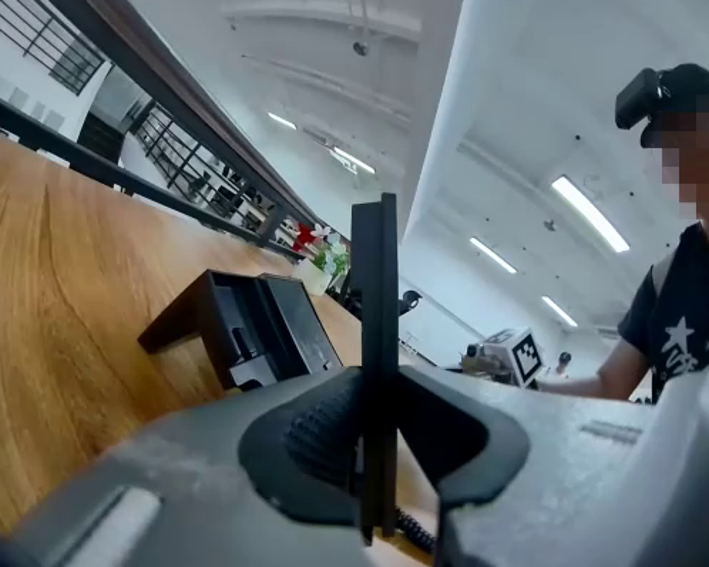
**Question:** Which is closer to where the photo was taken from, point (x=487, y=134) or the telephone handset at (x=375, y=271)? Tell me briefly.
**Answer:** The telephone handset at (x=375, y=271), it seems.

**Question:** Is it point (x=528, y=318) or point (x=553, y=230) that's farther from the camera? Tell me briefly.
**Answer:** Farther: point (x=528, y=318)

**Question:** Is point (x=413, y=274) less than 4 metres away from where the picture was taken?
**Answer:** no

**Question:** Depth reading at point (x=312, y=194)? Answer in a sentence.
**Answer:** Its depth is about 5.34 metres.

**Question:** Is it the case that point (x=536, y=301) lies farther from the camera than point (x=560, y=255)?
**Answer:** yes

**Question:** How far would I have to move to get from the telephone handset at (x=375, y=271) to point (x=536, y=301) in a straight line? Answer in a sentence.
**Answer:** I get 7.00 metres.

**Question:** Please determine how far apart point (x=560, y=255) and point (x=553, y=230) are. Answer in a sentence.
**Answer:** I'd say 1.88 metres.

